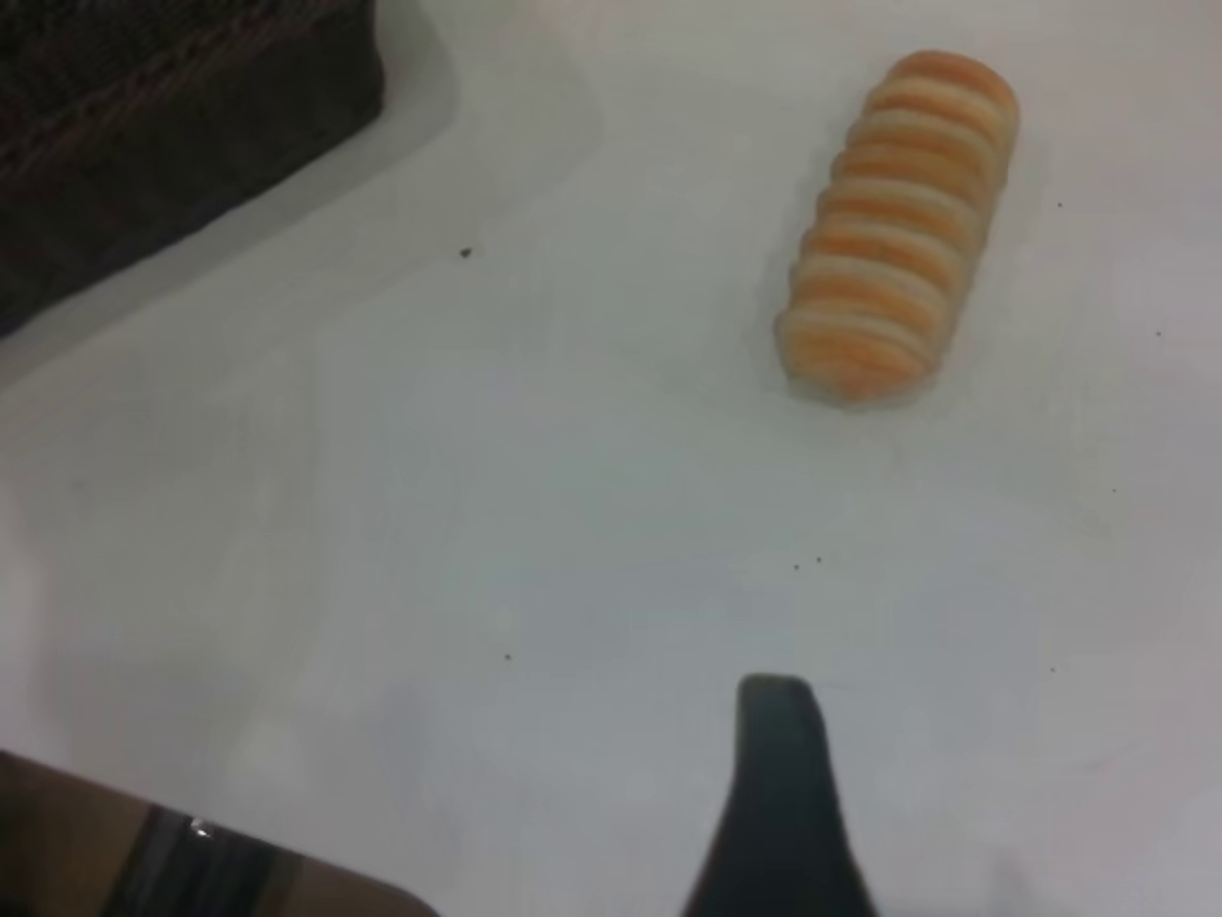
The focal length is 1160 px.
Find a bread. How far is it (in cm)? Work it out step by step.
Pixel: (892, 243)
Opposite edges: (836, 395), (962, 58)
Apparent size = sqrt((962 - 836)^2 + (395 - 58)^2) = 360 px
Actual size: about 14.2 cm
Distance = focal length * actual size / apparent size = 1160 * 14.2 / 360 = 45.8 cm
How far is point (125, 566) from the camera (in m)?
0.460
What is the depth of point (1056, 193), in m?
0.466
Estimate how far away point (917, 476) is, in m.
0.433
